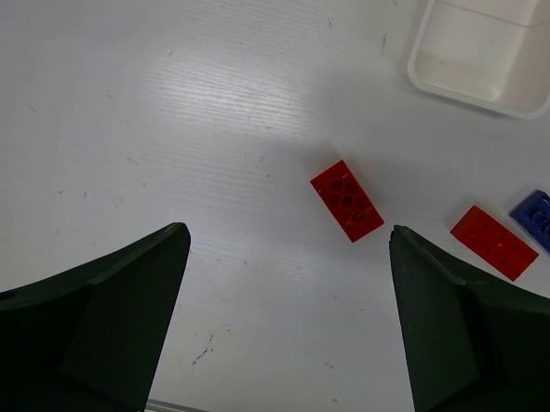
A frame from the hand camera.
Holding the camera still, in which sideways direction must the dark blue brick at (538, 214) be moved to be centred in the image?
left
Tell me: right or left, which direction moves the gripper toward the red lego at (338, 188)?
right
Advancing 21cm: do the gripper fingertips pass the red lego at (338, 188)? (yes/no)
yes
